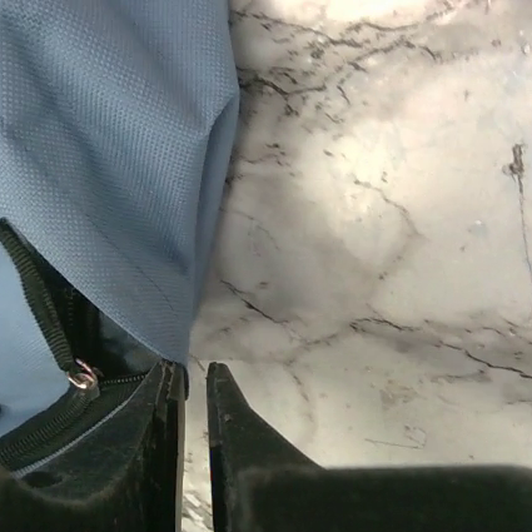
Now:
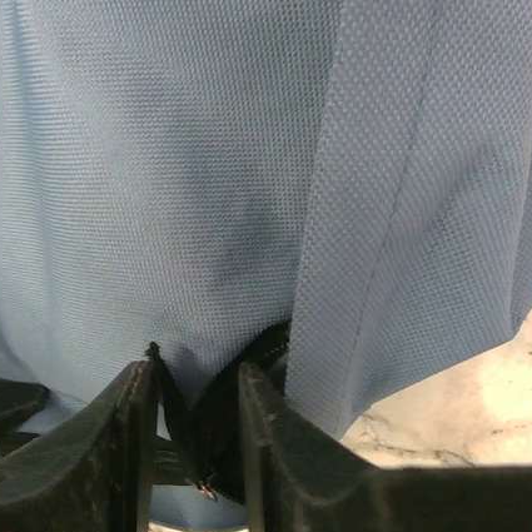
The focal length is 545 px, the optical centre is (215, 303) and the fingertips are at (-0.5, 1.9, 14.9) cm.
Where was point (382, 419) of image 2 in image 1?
[294, 318]
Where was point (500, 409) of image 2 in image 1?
[370, 253]
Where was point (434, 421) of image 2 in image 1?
[330, 295]
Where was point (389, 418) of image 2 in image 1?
[299, 314]
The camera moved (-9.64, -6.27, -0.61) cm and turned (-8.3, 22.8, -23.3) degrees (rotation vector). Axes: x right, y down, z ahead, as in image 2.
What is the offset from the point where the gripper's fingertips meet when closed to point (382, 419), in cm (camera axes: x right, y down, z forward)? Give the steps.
In image 1: (294, 318)
Lens distortion: small
Corrected for the turn = (294, 318) rotated by (8.3, -22.8, 23.3) degrees = (83, 225)
Parallax in x = 83 − 382 = -299 px
Pixels from centre = 83 − 215 = -132 px
Depth = (focal length × move right − pixels from centre × move ahead) / parallax = (545 × (-9.64) − (-132) × (-0.61)) / (-299) = (-5253.8 − 80.52) / (-299) = -5334.32 / (-299) = 17.8 cm
Right of the camera = (x − centre x) × depth / focal length = (382 − 215) × 17.8 / 545 = 5.5 cm
Down from the camera = (y − centre y) × depth / focal length = (419 − 303) × 17.8 / 545 = 3.8 cm
From the fingertips = (right, down, depth) − fingertips = (5.5, 3.8, 17.8) − (-0.5, 1.9, 14.9) = (6.0, 1.9, 2.9) cm
Between the fingers? no
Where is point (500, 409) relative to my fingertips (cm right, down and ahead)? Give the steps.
In image 1: (370, 253)
Lens distortion: small
Corrected for the turn = (370, 253) rotated by (8.3, -22.8, 23.3) degrees = (178, 198)
Parallax in x = 178 − 500 = -322 px
Pixels from centre = 178 − 215 = -37 px
Depth = (focal length × move right − pixels from centre × move ahead) / parallax = (545 × (-9.64) − (-37) × (-0.61)) / (-322) = (-5253.8 − 22.57) / (-322) = -5276.37 / (-322) = 16.4 cm
Right of the camera = (x − centre x) × depth / focal length = (500 − 215) × 16.4 / 545 = 8.6 cm
Down from the camera = (y − centre y) × depth / focal length = (409 − 303) × 16.4 / 545 = 3.2 cm
From the fingertips = (right, down, depth) − fingertips = (8.6, 3.2, 16.4) − (-0.5, 1.9, 14.9) = (9.1, 1.3, 1.5) cm
Between the fingers? no
